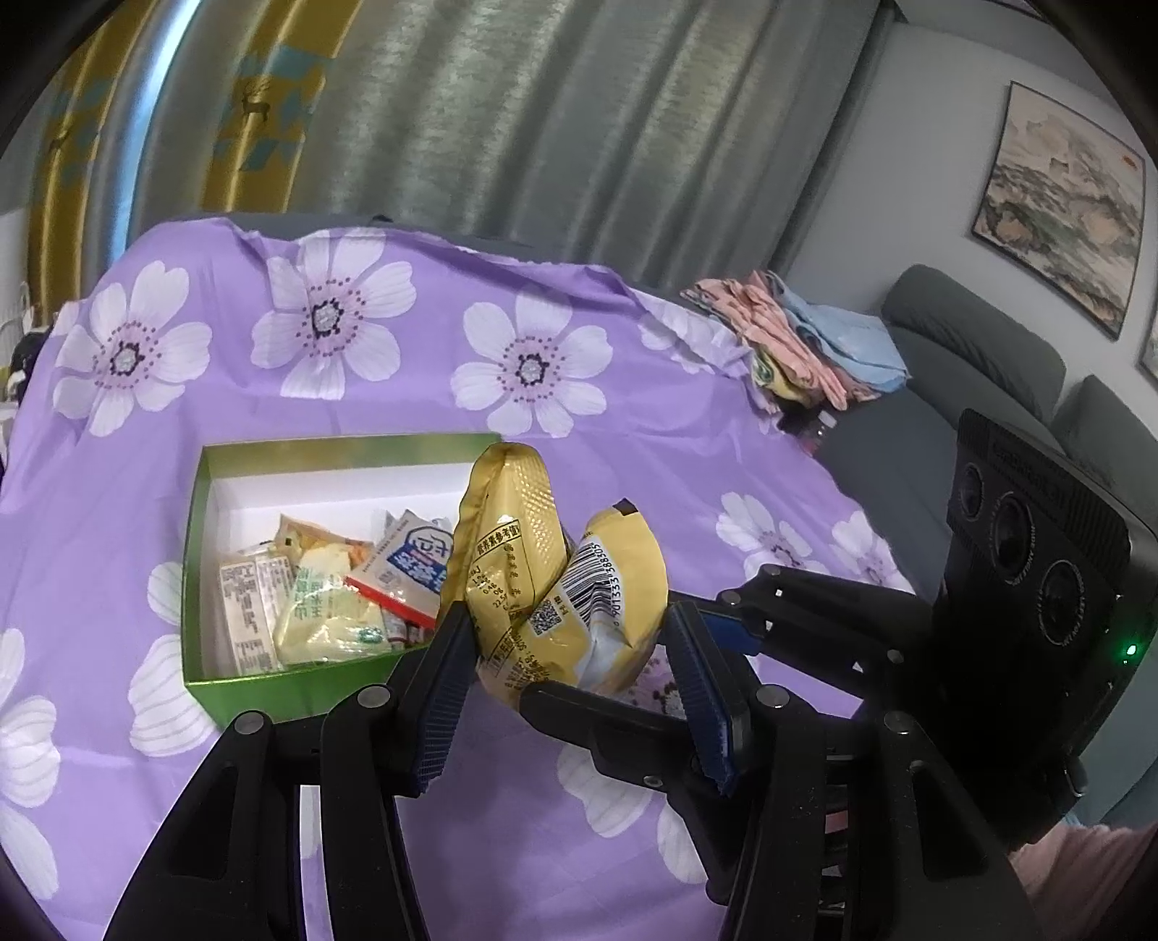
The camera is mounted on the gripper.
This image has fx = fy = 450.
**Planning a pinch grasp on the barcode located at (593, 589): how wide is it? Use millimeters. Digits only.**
14

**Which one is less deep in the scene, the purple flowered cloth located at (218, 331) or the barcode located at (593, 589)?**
barcode

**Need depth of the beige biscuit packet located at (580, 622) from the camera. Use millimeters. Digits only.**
105

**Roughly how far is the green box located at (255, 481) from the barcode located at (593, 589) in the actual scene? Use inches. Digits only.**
12.8

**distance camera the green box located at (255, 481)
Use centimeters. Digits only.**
29.4

